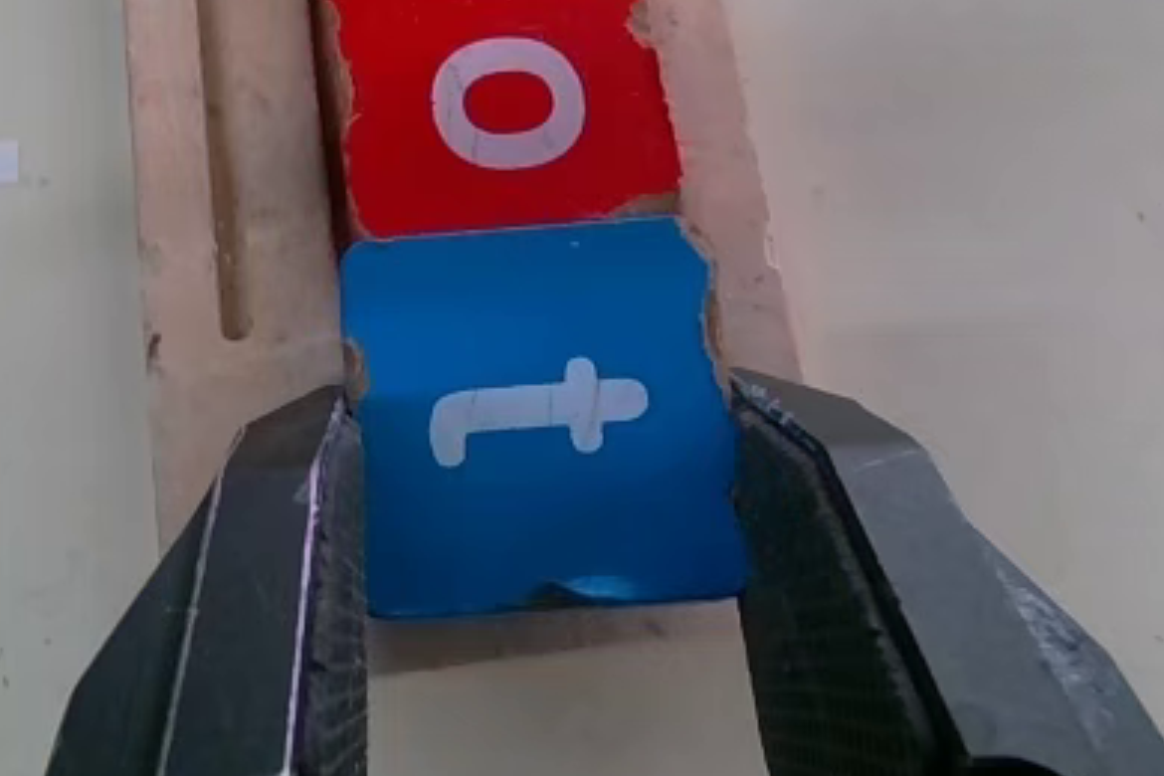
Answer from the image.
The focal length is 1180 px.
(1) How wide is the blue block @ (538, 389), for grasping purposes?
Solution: 29 millimeters
